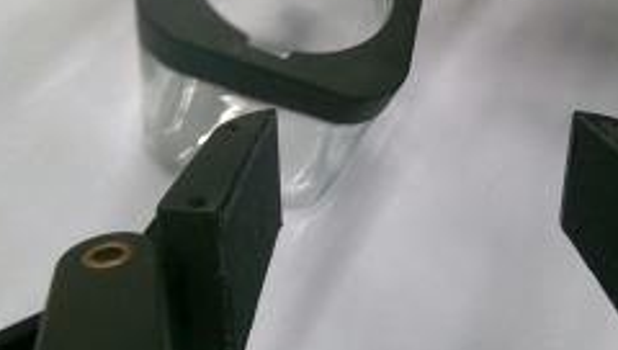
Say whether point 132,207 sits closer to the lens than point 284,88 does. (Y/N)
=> N.
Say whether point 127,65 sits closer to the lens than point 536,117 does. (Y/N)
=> Y.
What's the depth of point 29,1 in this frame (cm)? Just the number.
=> 22.6
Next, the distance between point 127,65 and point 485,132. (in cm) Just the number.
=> 15.4
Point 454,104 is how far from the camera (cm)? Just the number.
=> 25.1
